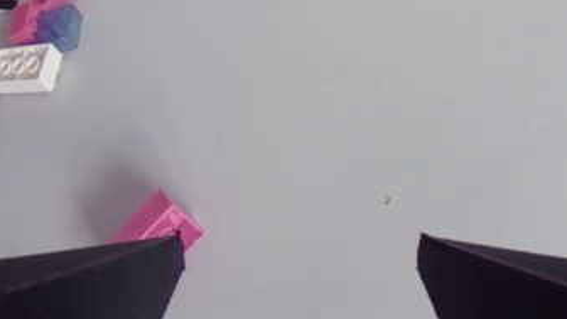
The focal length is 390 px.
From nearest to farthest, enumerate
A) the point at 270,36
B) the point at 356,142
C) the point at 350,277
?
1. the point at 350,277
2. the point at 356,142
3. the point at 270,36

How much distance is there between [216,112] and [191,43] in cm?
5.8

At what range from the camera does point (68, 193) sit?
23.1 cm

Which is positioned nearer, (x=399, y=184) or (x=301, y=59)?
(x=399, y=184)

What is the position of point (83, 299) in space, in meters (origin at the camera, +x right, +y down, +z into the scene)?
(-0.039, 0.027, 0.064)

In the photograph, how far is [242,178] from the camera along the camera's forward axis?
0.750 ft

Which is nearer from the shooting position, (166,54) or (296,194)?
(296,194)

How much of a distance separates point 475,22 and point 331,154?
15.5 centimetres

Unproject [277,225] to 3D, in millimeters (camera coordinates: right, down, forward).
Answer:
(-4, 38, 220)

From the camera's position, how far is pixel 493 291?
70 millimetres

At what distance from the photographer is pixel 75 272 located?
0.062 m

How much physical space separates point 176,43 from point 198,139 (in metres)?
0.076

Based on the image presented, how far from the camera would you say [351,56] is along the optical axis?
9.72 inches

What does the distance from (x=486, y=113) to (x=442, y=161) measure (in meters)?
0.050

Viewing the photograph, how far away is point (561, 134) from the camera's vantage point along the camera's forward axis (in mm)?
227

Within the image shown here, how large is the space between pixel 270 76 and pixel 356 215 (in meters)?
0.103

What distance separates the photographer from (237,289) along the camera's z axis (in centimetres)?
21.2

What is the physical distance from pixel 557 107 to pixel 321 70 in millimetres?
181

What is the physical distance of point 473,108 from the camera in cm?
23.4

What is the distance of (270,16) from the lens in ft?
0.847

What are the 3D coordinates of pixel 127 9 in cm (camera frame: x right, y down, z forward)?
(-12.4, -11.6, 26.8)

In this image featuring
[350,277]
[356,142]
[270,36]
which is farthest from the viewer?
[270,36]

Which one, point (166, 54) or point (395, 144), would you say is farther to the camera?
point (166, 54)
